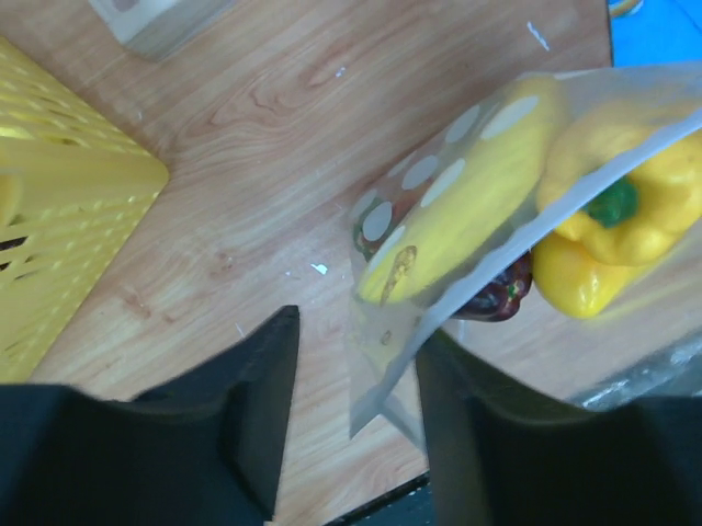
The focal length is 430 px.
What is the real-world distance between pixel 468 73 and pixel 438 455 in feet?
1.027

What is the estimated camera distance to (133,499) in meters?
0.049

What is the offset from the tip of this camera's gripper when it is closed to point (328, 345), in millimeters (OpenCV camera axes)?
(-26, 53, 238)

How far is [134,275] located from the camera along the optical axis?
1.223 ft

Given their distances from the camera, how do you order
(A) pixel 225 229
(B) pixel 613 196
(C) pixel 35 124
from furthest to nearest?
(A) pixel 225 229 > (C) pixel 35 124 > (B) pixel 613 196

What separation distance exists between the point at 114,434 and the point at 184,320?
363mm

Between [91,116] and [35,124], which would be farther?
[91,116]

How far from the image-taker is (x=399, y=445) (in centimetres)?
41.0

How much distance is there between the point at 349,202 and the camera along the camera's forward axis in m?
0.359

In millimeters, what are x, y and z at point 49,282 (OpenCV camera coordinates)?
(-192, 10, 264)

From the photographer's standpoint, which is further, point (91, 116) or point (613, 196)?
point (91, 116)

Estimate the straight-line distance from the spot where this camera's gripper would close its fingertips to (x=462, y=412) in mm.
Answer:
74

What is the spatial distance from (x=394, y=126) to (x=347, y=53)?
0.067 meters

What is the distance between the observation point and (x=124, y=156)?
276mm

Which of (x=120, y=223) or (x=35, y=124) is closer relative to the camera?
(x=35, y=124)

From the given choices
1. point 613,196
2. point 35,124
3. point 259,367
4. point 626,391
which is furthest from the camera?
point 626,391

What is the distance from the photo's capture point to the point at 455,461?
0.084m

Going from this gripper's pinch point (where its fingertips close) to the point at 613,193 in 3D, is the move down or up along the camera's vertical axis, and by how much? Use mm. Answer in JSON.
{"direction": "up", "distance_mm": 50}

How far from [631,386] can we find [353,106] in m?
0.356

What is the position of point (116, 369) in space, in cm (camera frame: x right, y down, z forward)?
(-22.3, 9.5, 39.3)

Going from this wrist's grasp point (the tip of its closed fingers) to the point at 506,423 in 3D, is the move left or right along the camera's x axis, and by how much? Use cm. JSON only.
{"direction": "right", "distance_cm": 2.1}

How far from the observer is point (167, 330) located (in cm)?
38.4

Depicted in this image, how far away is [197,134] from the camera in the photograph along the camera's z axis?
0.346 meters

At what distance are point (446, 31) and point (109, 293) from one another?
14.10 inches

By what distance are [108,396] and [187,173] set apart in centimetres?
22.5

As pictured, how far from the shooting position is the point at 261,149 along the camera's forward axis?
1.145ft

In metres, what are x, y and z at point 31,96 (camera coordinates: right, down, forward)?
(-0.186, -0.097, 0.241)
